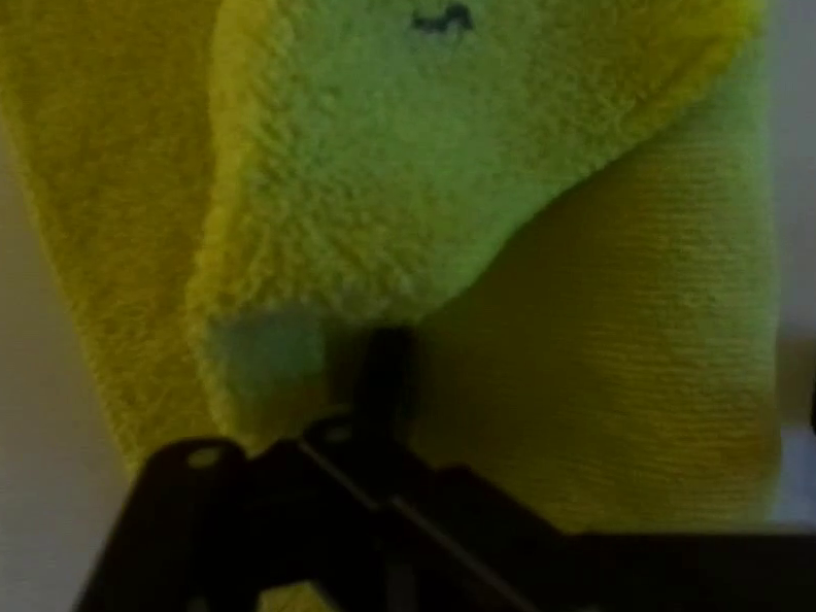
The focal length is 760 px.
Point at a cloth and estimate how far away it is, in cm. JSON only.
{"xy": [378, 91], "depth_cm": 12.2}
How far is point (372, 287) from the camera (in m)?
0.130
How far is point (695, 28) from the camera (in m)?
0.129
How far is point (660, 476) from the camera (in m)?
0.146
